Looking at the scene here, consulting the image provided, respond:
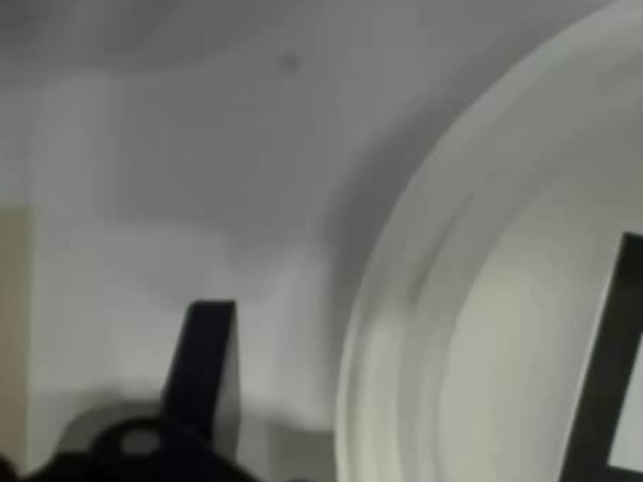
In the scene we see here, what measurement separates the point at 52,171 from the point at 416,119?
6.5cm

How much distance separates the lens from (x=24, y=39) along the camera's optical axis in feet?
0.585

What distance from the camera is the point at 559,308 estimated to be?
7.27 inches

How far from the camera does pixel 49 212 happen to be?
0.601 ft

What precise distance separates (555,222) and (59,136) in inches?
3.50

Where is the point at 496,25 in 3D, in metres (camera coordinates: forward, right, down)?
(0.179, 0.031, -0.038)

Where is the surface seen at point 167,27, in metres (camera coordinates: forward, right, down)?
(0.179, -0.027, -0.038)

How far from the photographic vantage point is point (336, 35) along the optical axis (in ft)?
0.588

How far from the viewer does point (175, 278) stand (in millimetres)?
186

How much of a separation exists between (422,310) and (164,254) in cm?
4.7

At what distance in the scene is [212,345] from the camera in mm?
140

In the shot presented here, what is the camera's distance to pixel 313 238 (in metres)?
0.185

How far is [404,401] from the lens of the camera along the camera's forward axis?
0.185 metres

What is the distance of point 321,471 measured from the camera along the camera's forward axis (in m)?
0.192

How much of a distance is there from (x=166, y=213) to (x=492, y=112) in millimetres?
60

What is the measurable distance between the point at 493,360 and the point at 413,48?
0.058m

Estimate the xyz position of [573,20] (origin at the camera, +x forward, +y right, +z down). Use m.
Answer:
(0.179, 0.044, -0.039)

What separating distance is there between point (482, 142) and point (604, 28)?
2.8 cm
